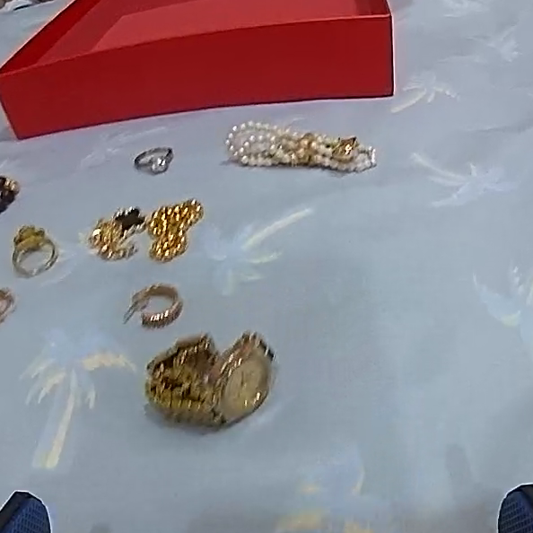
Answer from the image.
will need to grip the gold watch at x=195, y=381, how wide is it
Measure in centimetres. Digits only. 3.8
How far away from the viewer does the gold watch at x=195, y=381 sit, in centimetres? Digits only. 16.0
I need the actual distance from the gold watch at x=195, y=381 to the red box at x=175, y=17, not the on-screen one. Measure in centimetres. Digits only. 40.2
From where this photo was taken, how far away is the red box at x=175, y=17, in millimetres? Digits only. 423
